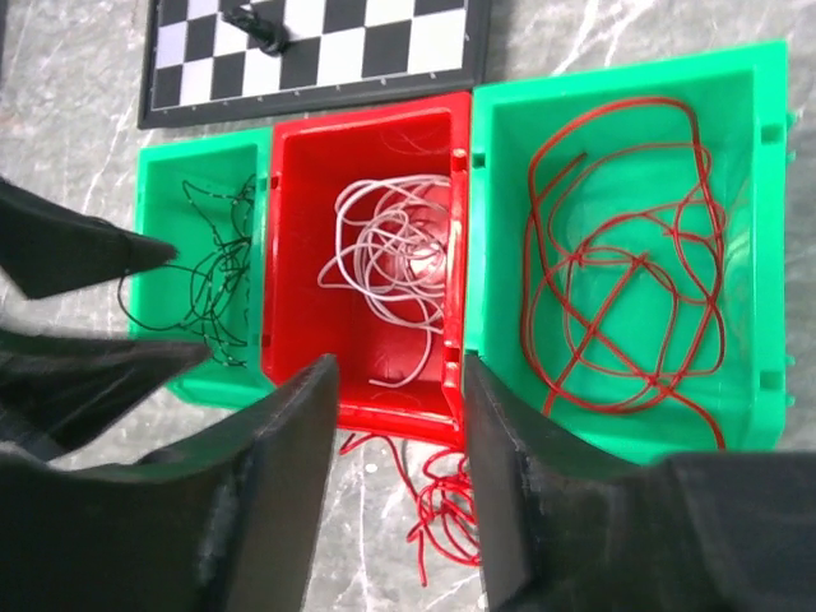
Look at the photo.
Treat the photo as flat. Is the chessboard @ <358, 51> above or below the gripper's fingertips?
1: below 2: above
2
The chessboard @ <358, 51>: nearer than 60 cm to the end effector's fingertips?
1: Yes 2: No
1
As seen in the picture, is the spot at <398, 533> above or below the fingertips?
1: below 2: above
1
